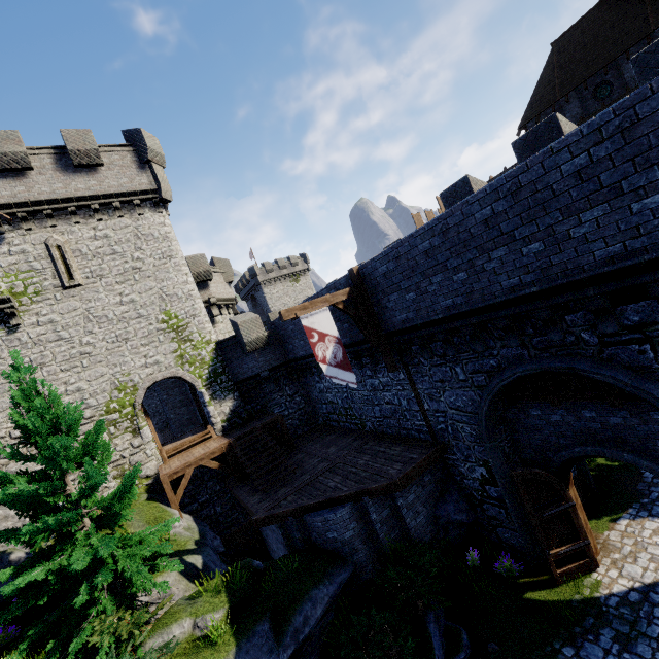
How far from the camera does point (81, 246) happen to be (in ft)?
55.6

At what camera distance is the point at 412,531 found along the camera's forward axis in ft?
36.2

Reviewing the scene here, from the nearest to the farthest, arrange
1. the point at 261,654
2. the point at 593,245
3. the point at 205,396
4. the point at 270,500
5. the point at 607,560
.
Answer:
the point at 593,245
the point at 261,654
the point at 607,560
the point at 270,500
the point at 205,396

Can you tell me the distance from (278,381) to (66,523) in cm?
1198

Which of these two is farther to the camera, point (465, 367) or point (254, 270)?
point (254, 270)

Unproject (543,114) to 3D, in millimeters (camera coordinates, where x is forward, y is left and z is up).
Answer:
(28969, -18784, 18875)

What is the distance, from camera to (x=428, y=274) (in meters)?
9.39

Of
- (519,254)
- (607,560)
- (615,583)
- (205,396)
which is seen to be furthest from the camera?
(205,396)

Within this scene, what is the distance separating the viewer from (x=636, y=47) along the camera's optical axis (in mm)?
23438

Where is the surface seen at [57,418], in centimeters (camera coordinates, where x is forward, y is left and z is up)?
(909, 752, -246)

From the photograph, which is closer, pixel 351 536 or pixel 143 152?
pixel 351 536

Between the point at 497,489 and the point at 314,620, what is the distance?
659 centimetres

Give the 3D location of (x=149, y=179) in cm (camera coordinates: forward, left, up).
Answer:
(1875, 1022, 853)

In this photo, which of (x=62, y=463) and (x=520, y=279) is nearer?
(x=520, y=279)

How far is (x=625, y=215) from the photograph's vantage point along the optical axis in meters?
5.64

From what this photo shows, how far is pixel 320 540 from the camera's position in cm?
1097

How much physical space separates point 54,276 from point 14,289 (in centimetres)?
159

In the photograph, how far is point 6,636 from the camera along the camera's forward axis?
28.1ft

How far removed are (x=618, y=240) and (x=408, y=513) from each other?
31.8 ft

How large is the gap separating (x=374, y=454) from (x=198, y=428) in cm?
1203

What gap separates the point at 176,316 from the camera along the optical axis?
60.6 ft

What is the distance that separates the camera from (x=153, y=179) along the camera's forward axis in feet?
61.9

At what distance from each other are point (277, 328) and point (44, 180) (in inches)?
537
